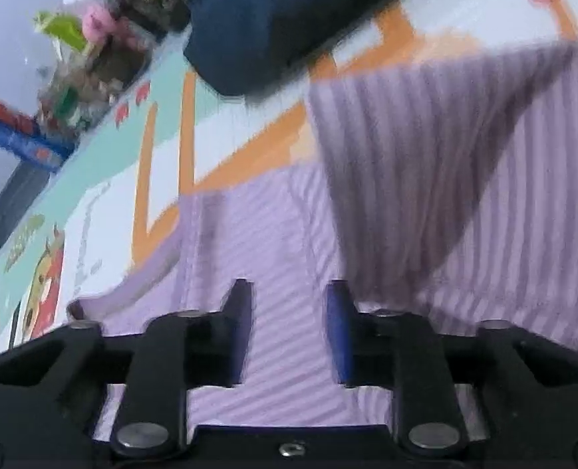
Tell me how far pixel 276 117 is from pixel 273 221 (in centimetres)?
10.3

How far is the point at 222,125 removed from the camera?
1.306 ft

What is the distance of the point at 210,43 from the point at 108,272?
0.242 meters

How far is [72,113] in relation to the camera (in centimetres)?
65.0

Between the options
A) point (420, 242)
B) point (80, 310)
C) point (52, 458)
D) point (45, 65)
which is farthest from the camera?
point (45, 65)

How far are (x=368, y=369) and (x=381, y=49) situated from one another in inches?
9.71

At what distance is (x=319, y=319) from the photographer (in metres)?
0.230

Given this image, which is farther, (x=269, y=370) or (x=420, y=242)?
(x=269, y=370)

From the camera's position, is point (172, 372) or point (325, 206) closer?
point (172, 372)

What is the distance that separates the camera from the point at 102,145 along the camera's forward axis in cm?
60.9

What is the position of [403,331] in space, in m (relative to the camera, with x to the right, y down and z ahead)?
(0.022, 0.019, 0.091)

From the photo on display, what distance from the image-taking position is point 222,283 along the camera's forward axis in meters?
0.293

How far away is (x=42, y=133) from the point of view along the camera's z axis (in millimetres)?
689

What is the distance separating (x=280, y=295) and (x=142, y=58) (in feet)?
1.629

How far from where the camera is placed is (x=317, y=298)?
23.4 centimetres

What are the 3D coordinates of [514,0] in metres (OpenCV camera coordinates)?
(0.121, -0.121, 0.222)

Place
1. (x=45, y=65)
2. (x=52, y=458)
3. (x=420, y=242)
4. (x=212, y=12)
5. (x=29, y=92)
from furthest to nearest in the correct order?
(x=29, y=92) → (x=45, y=65) → (x=212, y=12) → (x=420, y=242) → (x=52, y=458)

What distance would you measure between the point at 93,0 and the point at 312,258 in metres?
0.585

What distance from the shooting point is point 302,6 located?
0.298 m

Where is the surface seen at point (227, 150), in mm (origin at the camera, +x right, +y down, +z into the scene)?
(-48, -65, 379)

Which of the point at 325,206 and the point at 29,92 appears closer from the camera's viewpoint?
the point at 325,206

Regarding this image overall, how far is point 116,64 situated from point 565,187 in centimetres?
60.3

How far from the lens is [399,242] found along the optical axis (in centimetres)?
18.4
